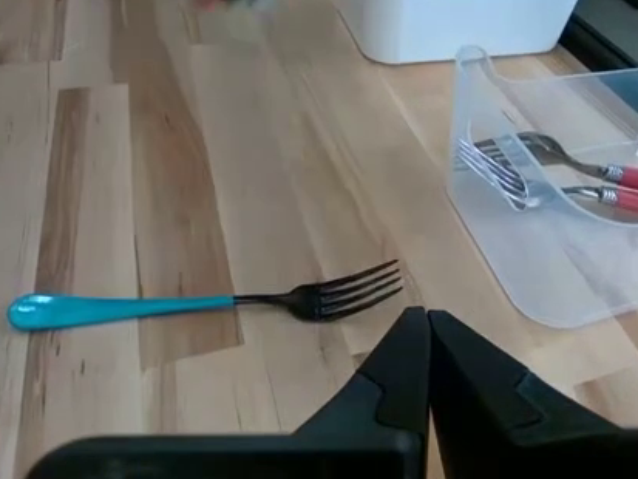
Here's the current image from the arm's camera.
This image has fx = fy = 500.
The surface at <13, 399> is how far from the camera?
Looks like 21.8 centimeters.

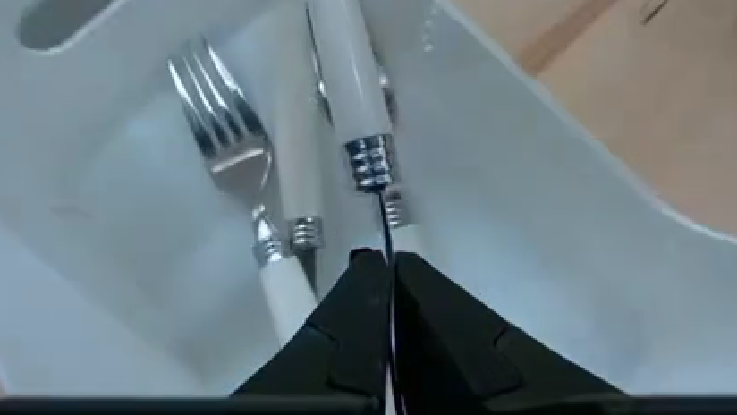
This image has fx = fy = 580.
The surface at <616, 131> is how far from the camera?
Looks like 20.2 centimeters.

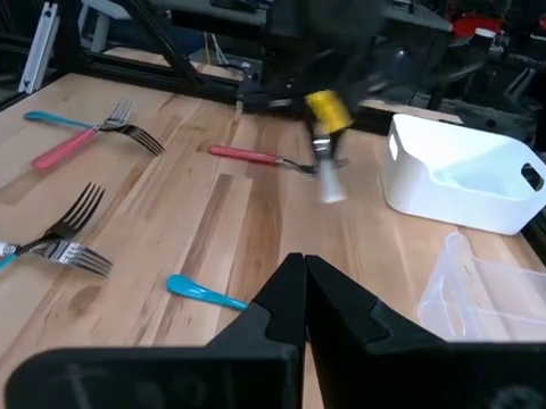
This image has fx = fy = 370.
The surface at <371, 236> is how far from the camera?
Looks like 42.9 centimeters.

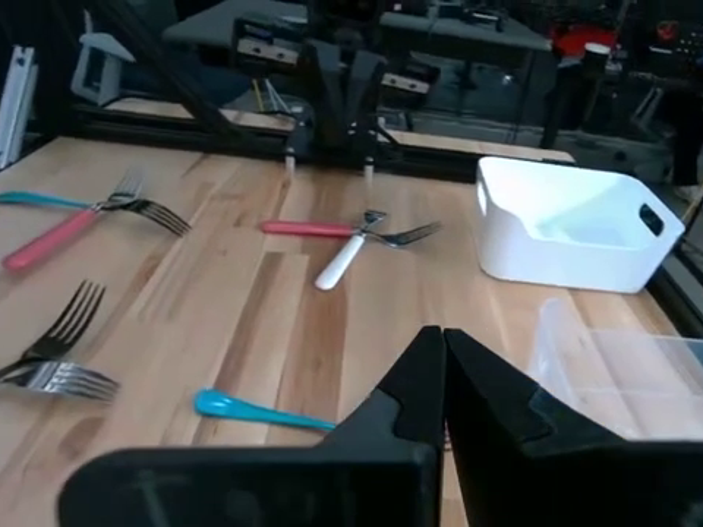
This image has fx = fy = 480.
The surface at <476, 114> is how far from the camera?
Looks like 352.1 centimeters.

